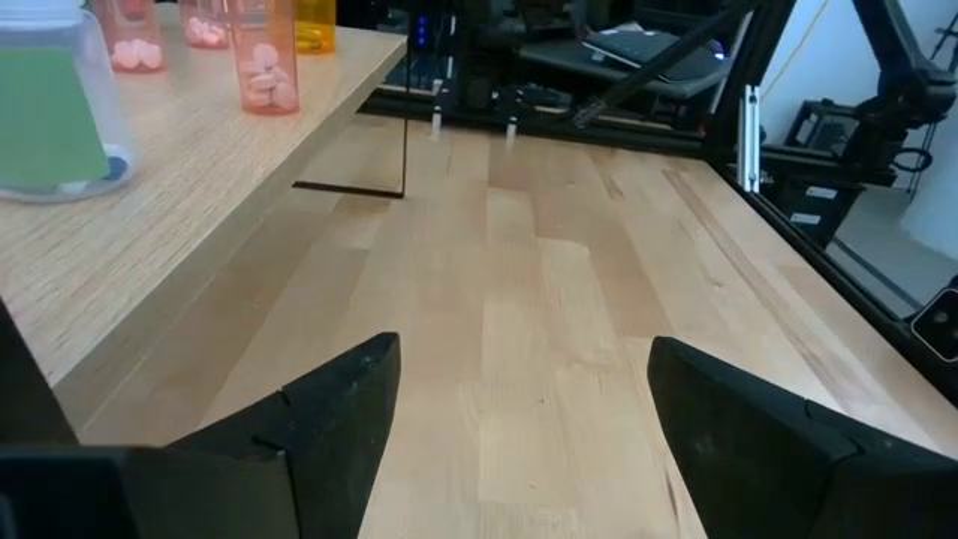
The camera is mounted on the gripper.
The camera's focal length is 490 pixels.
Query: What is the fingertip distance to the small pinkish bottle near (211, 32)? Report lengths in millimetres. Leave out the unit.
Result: 288
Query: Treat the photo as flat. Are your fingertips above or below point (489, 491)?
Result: above
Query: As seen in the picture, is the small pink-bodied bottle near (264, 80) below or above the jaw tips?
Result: above
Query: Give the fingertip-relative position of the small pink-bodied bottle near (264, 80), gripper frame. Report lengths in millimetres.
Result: left by 98, then up by 63, then forward by 110
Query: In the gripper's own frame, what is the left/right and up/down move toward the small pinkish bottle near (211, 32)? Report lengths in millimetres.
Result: left by 169, then up by 93
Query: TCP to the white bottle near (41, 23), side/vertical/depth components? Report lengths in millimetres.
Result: left by 103, then up by 71, then forward by 16
